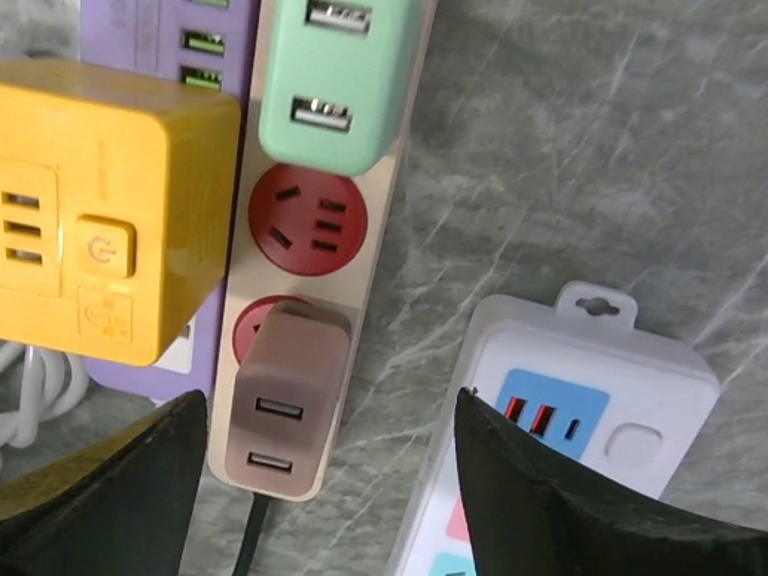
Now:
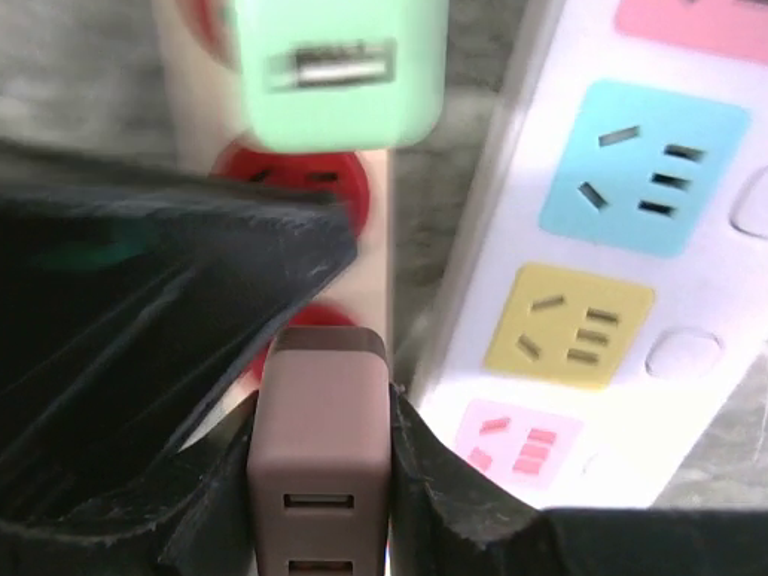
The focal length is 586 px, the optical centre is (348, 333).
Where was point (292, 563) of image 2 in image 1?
moved
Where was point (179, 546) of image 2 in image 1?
on the gripper
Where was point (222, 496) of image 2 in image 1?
on the gripper
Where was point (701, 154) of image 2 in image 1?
out of view
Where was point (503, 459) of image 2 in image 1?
out of view
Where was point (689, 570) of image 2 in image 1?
on the gripper
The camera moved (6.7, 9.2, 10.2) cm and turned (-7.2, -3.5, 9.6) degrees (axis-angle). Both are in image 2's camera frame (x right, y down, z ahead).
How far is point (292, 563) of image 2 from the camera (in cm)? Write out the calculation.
In image 1: it moved, so can't triangulate
Depth by eye ≈ 11.5 cm
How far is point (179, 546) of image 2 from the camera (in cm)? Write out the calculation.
In image 1: it moves with the camera, so can't triangulate
Depth by eye ≈ 7.2 cm
